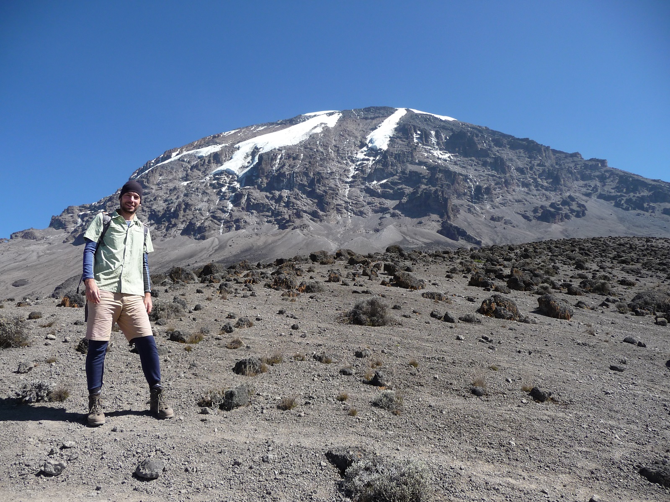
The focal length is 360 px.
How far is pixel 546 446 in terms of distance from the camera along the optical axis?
3787 mm

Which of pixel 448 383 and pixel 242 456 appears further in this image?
pixel 448 383

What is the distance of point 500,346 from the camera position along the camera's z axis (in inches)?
305

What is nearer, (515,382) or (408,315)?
(515,382)

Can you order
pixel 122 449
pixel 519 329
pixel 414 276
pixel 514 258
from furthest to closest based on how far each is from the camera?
pixel 514 258
pixel 414 276
pixel 519 329
pixel 122 449

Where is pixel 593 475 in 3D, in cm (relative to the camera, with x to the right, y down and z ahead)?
(243, 212, 337)

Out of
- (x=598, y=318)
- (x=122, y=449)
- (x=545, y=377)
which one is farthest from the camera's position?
(x=598, y=318)

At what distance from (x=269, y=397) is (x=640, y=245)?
144 ft

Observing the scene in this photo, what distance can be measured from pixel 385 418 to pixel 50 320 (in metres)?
7.36

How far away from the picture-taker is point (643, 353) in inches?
317

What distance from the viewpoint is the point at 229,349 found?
21.3ft

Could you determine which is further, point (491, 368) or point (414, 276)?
point (414, 276)

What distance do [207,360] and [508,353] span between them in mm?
5843

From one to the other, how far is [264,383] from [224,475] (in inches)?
81.4

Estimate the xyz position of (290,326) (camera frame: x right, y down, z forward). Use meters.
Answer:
(-1.05, 1.78, 8.40)

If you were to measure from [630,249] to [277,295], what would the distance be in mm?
34988

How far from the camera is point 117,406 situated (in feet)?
13.0

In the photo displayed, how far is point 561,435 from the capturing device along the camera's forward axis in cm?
406

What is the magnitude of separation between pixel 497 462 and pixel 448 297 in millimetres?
10299

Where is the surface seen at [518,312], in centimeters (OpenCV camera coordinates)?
(557, 187, 1087)

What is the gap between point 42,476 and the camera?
2.72 meters

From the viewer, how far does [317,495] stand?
2842 mm

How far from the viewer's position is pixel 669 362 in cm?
738
